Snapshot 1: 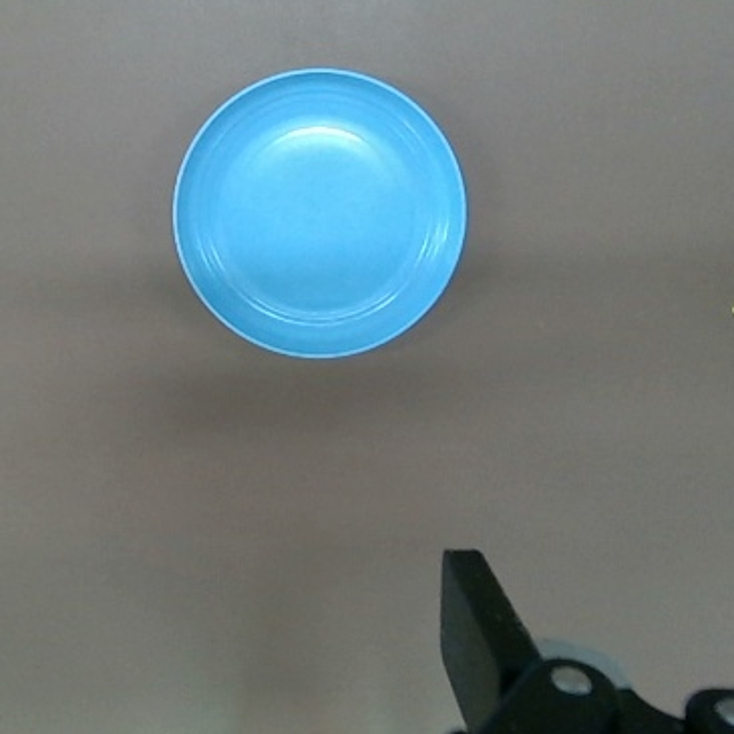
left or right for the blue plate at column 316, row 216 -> right
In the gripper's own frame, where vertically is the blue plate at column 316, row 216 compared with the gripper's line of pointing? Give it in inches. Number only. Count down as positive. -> -2.7
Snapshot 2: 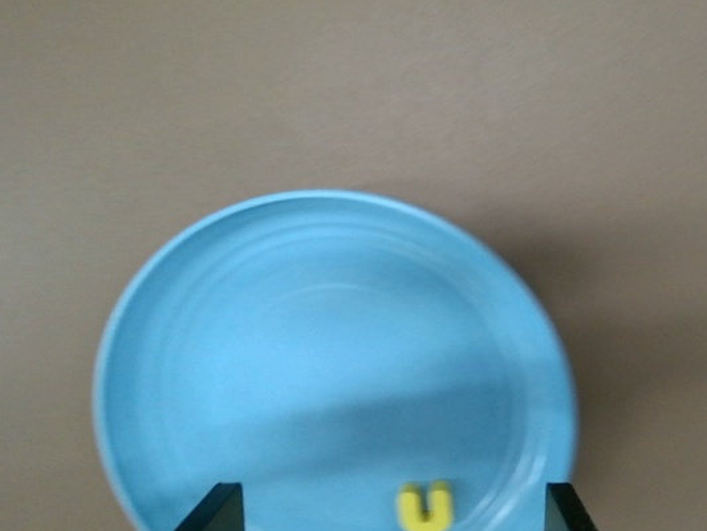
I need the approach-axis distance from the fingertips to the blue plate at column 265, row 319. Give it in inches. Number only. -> 2.4
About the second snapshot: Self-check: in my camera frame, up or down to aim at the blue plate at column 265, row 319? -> up
